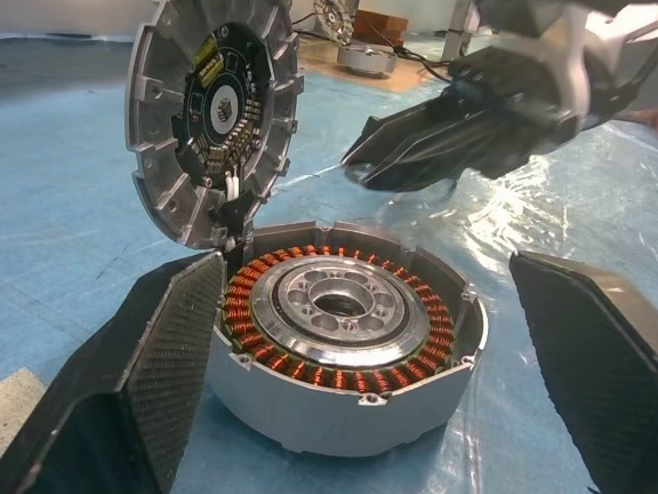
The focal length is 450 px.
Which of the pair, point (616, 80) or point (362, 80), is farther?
point (362, 80)

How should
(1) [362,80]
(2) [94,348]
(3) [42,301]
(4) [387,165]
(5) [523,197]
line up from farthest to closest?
(1) [362,80] → (5) [523,197] → (4) [387,165] → (3) [42,301] → (2) [94,348]

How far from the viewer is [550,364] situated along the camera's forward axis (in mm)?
87

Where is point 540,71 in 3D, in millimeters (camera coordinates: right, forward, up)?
(103, 217, 85)

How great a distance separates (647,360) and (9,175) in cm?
30.1

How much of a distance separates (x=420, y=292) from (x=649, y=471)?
0.10m

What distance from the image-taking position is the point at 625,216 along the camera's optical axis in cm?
32.5

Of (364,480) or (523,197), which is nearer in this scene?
(364,480)

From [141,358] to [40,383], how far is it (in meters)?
0.10

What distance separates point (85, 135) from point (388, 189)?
234mm

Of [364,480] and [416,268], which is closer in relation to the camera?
[364,480]

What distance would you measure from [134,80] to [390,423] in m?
0.10

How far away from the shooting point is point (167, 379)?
7.3 centimetres

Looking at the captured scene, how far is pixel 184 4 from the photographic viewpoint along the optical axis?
0.11 metres

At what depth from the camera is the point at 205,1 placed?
0.375 feet

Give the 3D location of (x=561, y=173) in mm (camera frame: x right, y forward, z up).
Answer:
(204, 396, 65)

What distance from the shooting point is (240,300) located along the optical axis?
5.69 inches

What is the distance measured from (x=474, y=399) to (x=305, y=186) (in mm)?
178

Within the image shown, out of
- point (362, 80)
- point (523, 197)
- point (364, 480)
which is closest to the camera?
point (364, 480)

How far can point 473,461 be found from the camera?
133 millimetres

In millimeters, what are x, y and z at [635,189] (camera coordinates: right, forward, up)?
(261, 385, 49)

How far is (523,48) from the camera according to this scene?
22.2 cm

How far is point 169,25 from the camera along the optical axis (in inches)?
4.15
